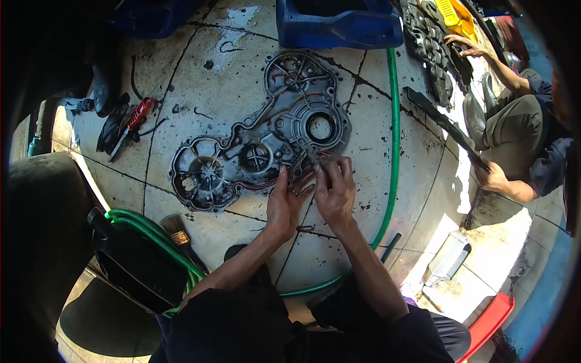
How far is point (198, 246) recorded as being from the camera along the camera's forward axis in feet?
1.333

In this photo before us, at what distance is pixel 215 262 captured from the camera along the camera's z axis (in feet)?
1.396

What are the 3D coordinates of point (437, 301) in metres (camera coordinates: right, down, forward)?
(0.720, 0.564, 0.589)

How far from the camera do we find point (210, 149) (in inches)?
12.72

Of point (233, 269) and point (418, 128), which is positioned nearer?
point (233, 269)

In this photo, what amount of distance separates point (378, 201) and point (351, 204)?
18.2cm

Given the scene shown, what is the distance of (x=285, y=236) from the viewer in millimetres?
333

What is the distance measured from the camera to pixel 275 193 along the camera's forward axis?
0.328 metres

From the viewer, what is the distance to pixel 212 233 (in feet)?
1.328

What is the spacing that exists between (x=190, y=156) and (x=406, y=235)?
665 mm

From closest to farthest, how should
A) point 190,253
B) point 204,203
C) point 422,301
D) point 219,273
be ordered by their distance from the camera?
point 219,273 → point 204,203 → point 190,253 → point 422,301

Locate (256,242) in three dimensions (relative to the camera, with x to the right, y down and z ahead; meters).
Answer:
(-0.068, 0.095, 0.317)

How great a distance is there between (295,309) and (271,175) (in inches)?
18.83

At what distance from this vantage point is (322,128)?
15.33 inches

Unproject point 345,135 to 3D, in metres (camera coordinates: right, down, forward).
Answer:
(0.114, -0.119, 0.394)

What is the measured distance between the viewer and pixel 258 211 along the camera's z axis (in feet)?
1.347

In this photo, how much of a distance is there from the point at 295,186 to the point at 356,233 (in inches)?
6.24

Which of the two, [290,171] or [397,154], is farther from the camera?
[397,154]

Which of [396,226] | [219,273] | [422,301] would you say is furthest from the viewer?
[422,301]

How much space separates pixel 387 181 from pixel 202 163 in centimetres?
45.3

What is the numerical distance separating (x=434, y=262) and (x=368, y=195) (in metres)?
0.550

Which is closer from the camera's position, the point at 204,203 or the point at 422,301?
the point at 204,203

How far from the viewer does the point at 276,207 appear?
317 millimetres
